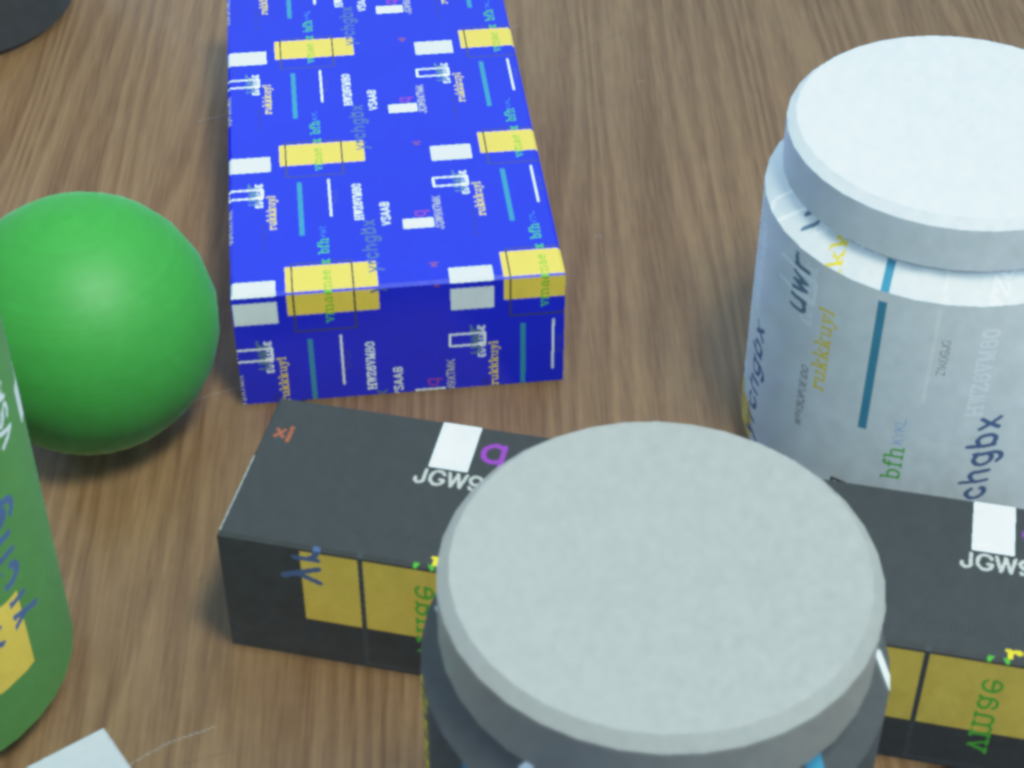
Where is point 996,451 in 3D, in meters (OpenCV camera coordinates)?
(0.115, 0.016, 0.446)

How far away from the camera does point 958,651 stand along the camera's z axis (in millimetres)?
391

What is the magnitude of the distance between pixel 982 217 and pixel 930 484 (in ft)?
0.247

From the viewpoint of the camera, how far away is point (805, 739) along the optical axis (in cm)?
27.6

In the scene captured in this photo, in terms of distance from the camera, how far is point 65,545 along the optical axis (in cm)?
46.6

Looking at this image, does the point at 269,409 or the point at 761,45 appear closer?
the point at 269,409

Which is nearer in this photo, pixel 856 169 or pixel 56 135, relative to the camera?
pixel 856 169

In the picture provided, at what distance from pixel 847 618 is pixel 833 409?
16.7cm

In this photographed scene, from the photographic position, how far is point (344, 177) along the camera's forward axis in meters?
0.519

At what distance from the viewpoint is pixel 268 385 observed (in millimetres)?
501

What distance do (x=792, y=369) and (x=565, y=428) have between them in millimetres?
72

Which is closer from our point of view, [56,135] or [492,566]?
[492,566]

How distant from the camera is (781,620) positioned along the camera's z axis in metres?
0.284

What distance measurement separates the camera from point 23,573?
15.59 inches

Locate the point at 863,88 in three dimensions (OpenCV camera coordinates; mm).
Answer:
(83, -70, 443)

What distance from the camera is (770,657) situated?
27.9 cm

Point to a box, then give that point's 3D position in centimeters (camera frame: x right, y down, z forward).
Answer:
(385, 202), at (-3.4, -4.9, 51.0)

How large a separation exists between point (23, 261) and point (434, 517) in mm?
119
